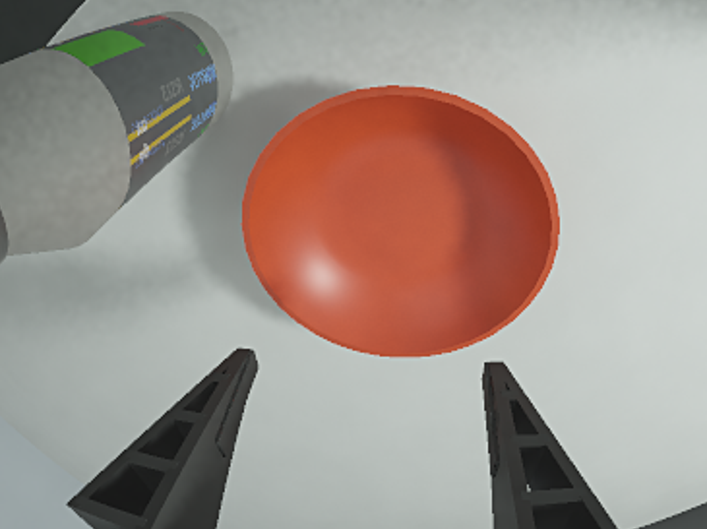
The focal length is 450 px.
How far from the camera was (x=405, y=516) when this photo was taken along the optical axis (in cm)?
37.2

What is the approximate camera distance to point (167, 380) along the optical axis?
28.7 cm

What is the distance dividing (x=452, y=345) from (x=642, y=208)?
104mm

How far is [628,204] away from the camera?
0.17 m

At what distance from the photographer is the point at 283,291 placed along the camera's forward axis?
0.19 meters

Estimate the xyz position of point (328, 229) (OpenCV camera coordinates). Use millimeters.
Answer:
(-11, -15, 191)

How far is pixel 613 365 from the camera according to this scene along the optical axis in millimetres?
227

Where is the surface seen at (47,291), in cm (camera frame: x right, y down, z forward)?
(-20.6, 2.2, 25.7)

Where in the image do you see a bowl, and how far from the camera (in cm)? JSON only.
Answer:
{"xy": [399, 221], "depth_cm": 18.5}

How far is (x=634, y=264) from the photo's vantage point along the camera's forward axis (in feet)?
0.61

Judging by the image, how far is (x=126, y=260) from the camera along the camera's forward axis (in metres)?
0.23

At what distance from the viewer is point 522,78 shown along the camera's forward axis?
0.15m

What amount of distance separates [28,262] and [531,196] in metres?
0.29

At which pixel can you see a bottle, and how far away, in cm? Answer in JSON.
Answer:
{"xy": [64, 144], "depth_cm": 8.5}

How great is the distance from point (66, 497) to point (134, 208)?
0.49 metres
